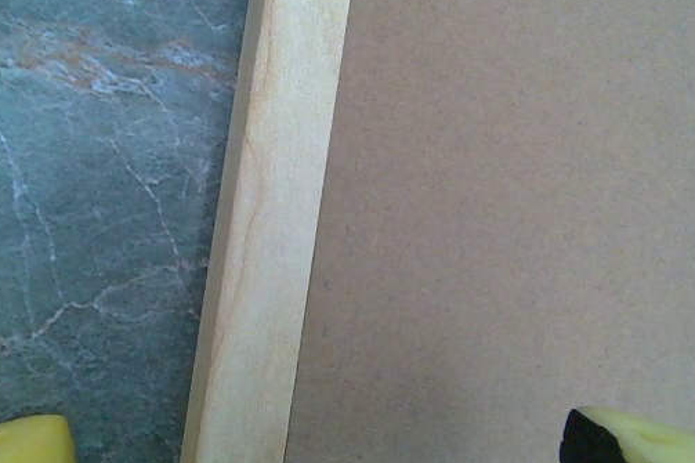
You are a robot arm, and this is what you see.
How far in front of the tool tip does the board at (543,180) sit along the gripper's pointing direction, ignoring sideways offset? 5.4 cm
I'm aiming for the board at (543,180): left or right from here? Right
